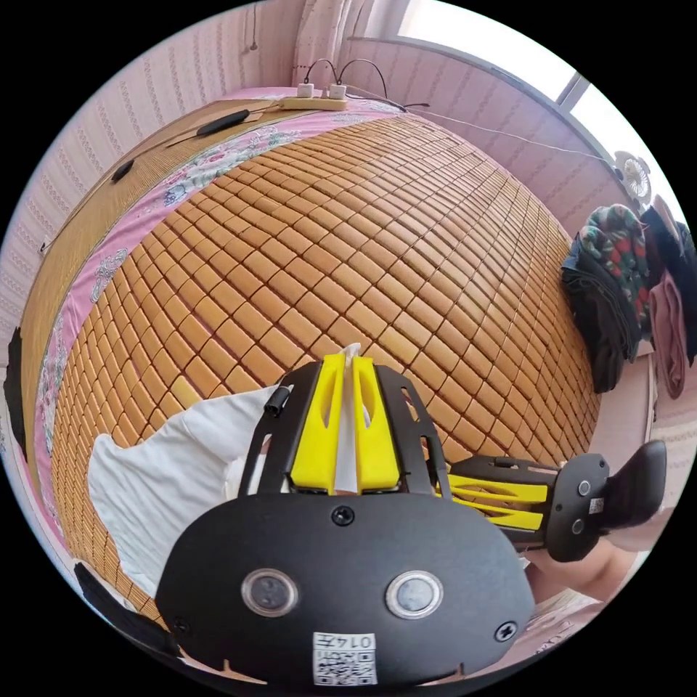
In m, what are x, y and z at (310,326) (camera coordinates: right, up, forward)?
(-0.037, 0.025, 0.174)

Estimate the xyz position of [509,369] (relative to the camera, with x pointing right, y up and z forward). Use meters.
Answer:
(0.184, -0.016, 0.198)

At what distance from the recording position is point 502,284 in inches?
8.80

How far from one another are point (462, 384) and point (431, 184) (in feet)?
1.026

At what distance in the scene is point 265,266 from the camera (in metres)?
0.179

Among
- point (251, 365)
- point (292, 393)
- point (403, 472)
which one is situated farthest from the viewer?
point (251, 365)

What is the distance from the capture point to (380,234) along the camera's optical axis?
0.679 feet

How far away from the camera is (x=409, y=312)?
192 millimetres

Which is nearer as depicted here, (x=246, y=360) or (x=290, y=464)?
(x=290, y=464)

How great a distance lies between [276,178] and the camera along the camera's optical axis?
207mm

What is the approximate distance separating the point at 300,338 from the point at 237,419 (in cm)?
8.5

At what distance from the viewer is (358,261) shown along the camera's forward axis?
0.195 meters

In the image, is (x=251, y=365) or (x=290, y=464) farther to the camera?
(x=251, y=365)

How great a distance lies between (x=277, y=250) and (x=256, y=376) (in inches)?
4.97

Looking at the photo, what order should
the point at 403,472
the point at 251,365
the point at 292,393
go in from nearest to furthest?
the point at 403,472 → the point at 292,393 → the point at 251,365

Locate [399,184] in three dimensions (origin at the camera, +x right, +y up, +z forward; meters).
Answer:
(0.070, 0.253, 0.235)

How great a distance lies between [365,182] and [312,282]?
18.6 cm

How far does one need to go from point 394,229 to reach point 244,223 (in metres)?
0.175

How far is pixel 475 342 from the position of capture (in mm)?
197

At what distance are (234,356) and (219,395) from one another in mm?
36

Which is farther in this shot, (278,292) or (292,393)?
(278,292)

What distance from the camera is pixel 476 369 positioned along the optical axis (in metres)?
0.191

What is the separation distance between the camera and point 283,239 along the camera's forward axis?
188mm
